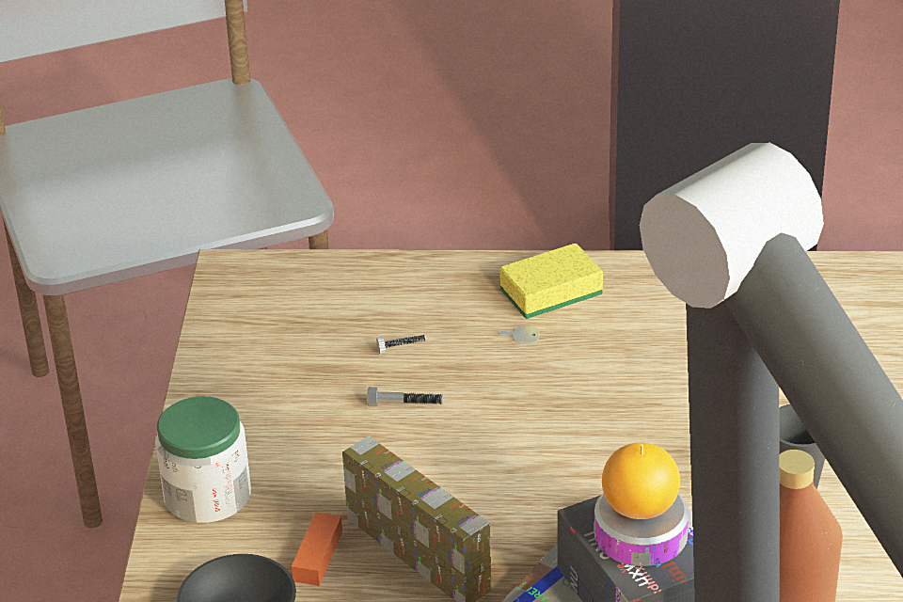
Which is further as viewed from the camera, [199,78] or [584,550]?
[199,78]

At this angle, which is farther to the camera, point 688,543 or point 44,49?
point 44,49

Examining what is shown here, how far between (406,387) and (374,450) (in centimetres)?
22.5

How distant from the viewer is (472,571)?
2.03 metres

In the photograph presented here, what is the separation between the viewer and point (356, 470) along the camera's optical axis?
2.10 m

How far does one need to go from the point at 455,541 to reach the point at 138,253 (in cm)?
108.0

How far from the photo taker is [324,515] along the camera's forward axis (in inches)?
83.86

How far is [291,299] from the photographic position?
2447mm

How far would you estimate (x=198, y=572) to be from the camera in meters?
2.06

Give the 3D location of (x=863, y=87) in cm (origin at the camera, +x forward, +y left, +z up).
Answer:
(410.0, -78.4, 40.6)

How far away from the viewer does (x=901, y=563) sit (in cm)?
138.9

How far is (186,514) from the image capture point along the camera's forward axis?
2.15 metres

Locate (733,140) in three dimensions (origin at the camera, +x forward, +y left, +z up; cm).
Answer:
(326.1, -42.7, 24.3)

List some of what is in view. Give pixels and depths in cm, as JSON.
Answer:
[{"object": "bolt", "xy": [397, 341], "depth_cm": 236.0}, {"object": "sponge", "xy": [551, 280], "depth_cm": 240.7}]

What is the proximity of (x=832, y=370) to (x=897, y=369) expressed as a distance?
3.120ft

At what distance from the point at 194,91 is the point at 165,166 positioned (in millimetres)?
204

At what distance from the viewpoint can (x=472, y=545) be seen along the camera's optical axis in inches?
79.20

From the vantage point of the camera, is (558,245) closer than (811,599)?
No
